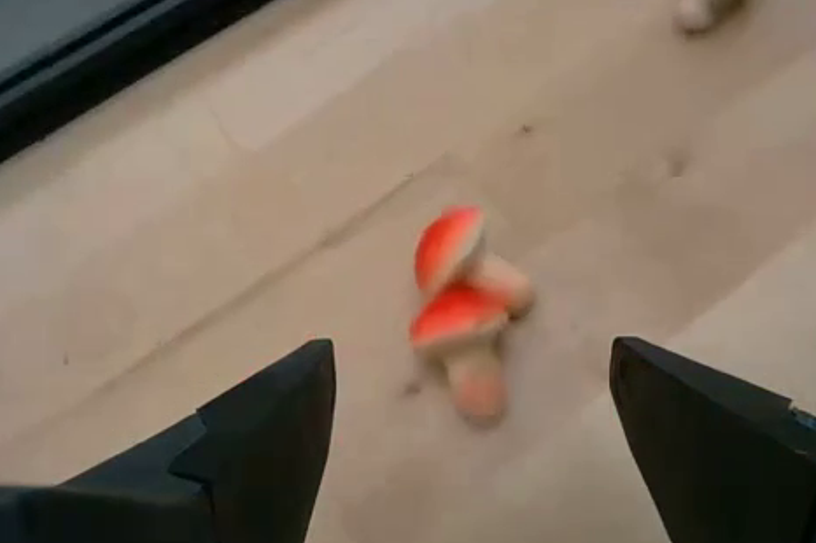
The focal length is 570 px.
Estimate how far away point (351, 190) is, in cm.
19.7
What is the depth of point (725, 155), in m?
0.185
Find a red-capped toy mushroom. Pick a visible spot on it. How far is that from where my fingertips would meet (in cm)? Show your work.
Where the fingertips would meet: pixel (470, 372), depth: about 11.0 cm
Red-capped toy mushroom: pixel (457, 326), depth: about 15.3 cm
Ahead = object depth - fingertip depth = 15.3 - 11.0 = 4.3 cm
Right of the fingertips: about 0.1 cm
Down from the fingertips: about -0.5 cm
Straight-line distance = sqrt(ahead^2 + right^2 + down^2) = sqrt(4.3^2 + 0.1^2 + (-0.5)^2) = 4.3 cm
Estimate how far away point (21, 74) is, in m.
0.221
